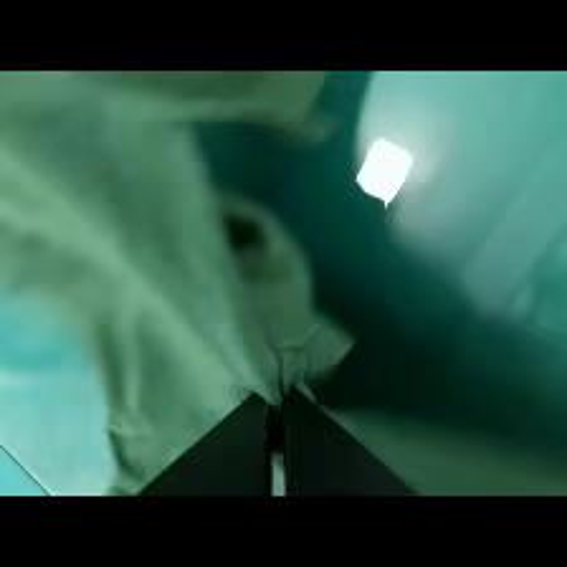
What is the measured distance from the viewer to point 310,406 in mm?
149

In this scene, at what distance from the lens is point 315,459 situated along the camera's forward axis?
120 mm

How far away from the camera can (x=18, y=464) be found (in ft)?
1.606

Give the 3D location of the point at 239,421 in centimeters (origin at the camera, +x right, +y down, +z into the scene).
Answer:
(-0.2, 2.6, 14.0)

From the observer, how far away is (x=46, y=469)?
0.471 metres

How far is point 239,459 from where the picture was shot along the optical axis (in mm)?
118

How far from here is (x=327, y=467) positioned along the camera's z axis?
0.376 feet

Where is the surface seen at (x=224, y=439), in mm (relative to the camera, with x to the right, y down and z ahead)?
(-5, 27, 128)

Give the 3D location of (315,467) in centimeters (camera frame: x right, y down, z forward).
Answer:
(1.4, 3.1, 11.8)

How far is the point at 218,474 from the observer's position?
0.363ft

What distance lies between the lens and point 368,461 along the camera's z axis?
0.117m

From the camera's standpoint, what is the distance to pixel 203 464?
11.5cm
